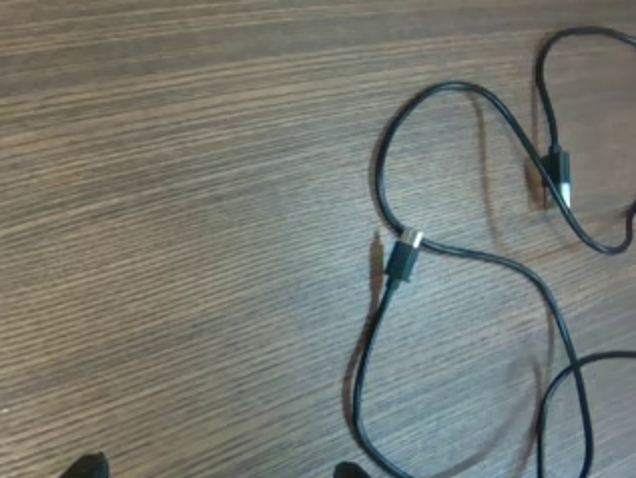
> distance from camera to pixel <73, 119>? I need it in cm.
22.5 centimeters
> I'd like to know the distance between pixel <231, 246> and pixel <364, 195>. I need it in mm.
69 millimeters
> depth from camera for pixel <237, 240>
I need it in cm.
25.6 centimeters
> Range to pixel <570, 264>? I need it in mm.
363 millimeters
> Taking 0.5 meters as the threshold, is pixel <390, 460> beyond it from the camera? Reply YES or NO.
NO
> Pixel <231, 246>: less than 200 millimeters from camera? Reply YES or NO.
NO
